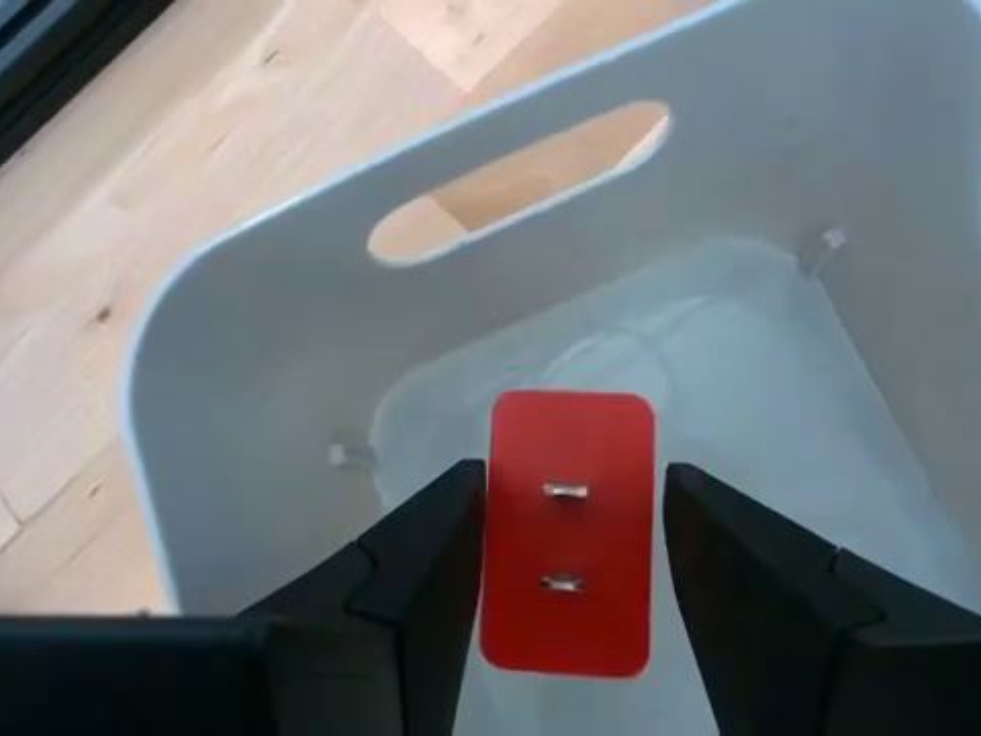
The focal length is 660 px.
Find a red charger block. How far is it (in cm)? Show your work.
Location: (571, 463)
Opposite edges: (564, 672), (572, 392)
Size in pixels = √((572 − 564)² + (672 − 392)²) = 280 px
Actual size ≈ 4.3 cm
Distance from the camera = focal length × actual size ÷ size in pixels = 660 × 4.3 ÷ 280 = 10.1 cm
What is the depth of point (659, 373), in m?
0.17
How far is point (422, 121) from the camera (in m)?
0.19
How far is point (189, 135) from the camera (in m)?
0.20
